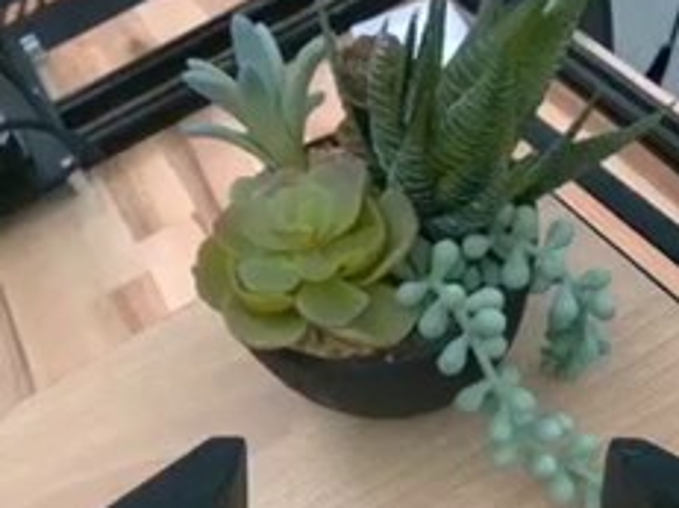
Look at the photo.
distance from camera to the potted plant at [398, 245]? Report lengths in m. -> ~0.267 m
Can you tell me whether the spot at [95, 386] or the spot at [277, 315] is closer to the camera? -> the spot at [277, 315]
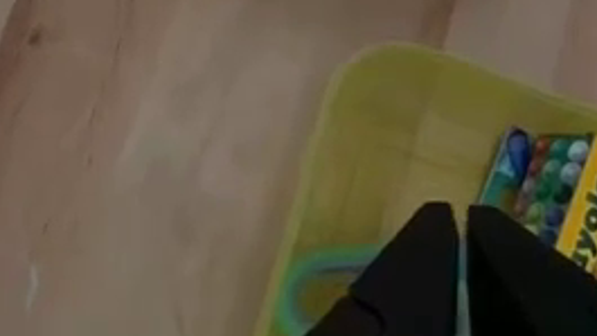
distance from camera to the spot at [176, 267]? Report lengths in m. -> ~0.242 m
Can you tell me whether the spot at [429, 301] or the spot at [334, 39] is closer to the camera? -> the spot at [429, 301]
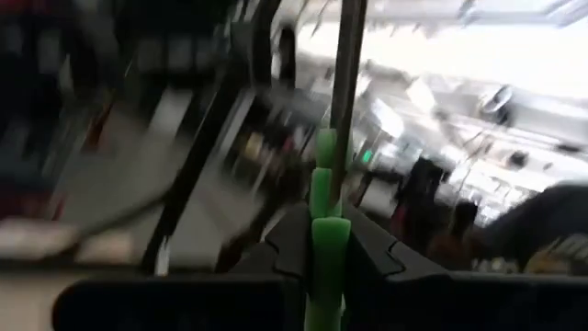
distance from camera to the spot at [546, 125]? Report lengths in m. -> ~4.241 m
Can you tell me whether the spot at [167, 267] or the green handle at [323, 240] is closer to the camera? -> the green handle at [323, 240]
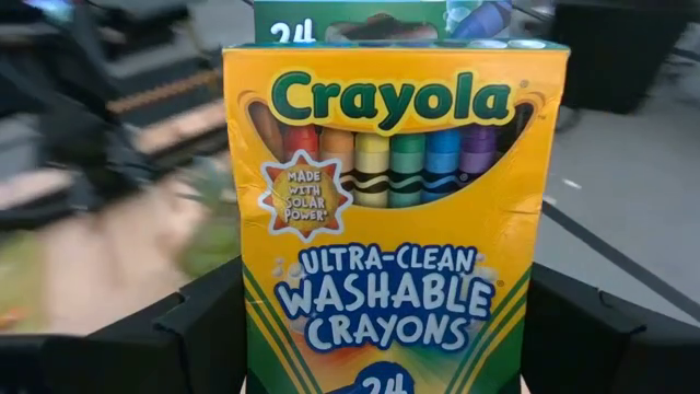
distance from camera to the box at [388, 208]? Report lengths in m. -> ~0.074 m
